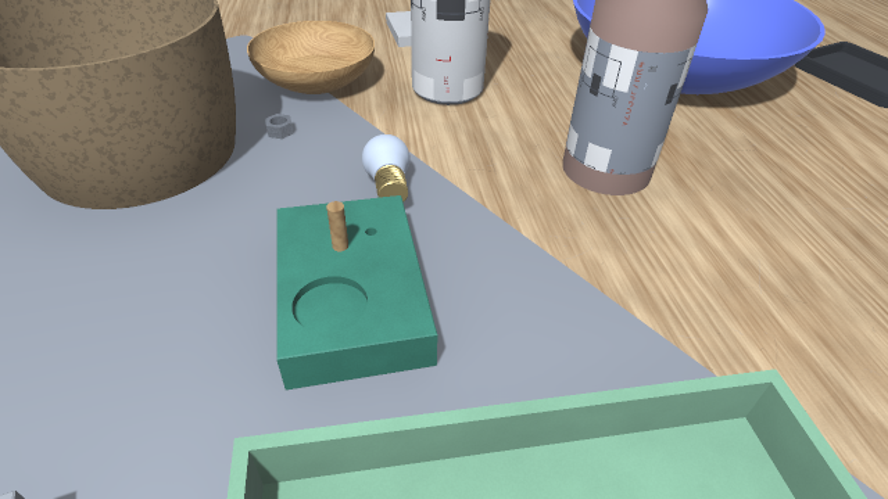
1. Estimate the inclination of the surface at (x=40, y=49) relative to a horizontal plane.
Approximately 86°.
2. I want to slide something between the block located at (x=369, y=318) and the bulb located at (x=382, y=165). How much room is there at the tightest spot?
Approximately 0.010 metres.
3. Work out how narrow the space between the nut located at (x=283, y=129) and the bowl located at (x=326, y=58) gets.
Approximately 0.026 metres.
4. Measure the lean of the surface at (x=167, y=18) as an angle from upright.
Approximately 2°.
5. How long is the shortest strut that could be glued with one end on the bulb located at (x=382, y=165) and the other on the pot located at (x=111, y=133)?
Approximately 0.080 metres.
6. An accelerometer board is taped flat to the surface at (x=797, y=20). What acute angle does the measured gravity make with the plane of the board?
Approximately 24°.
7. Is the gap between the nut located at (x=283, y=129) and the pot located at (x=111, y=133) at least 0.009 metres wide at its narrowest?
Yes.
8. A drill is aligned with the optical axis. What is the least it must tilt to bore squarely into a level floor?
Approximately 47°.
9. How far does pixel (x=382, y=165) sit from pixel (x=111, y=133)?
Approximately 0.132 metres.
